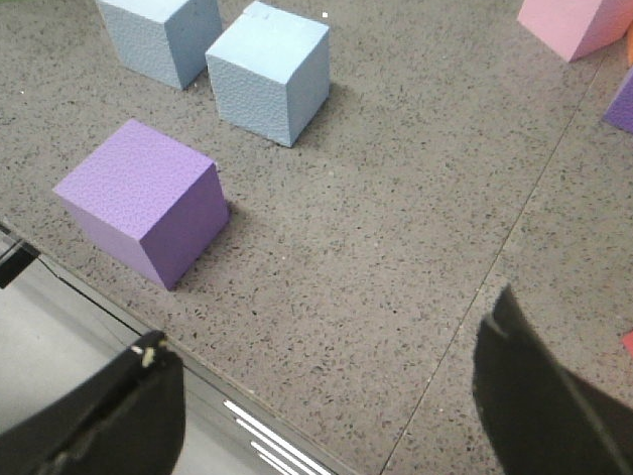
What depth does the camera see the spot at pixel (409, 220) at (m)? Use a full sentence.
Along the camera's viewing axis, the spot at pixel (409, 220) is 0.321 meters out.
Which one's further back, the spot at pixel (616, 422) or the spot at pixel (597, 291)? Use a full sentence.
Between the spot at pixel (616, 422) and the spot at pixel (597, 291), the object deeper in the scene is the spot at pixel (597, 291).
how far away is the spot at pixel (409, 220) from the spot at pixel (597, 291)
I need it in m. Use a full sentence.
Measured point to point, the spot at pixel (597, 291) and the spot at pixel (409, 220) are 0.116 meters apart.
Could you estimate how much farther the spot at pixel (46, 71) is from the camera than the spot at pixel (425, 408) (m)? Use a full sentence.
The spot at pixel (46, 71) sits deeper in the scene than the spot at pixel (425, 408), by 0.128 meters.
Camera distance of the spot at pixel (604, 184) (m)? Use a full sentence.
In camera coordinates, the spot at pixel (604, 184) has a depth of 0.337 meters.
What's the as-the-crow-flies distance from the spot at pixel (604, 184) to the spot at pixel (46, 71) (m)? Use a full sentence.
In the real scene, the spot at pixel (604, 184) and the spot at pixel (46, 71) are separated by 0.419 meters, point to point.
